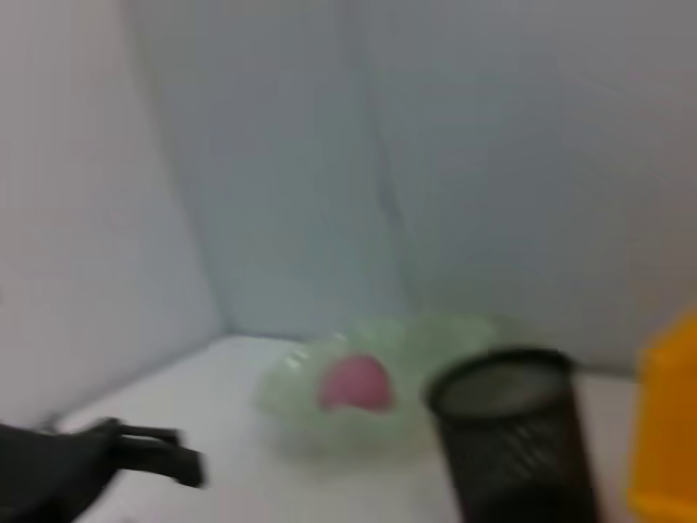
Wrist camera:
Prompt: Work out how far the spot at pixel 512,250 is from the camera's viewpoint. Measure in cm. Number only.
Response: 60.5

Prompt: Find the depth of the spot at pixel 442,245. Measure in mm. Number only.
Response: 666

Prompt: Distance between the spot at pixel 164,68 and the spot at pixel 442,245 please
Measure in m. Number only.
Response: 0.513

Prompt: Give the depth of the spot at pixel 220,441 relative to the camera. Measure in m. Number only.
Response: 0.675

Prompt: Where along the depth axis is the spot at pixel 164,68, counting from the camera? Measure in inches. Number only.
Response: 36.7

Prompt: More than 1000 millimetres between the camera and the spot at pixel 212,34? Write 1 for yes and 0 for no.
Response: 0

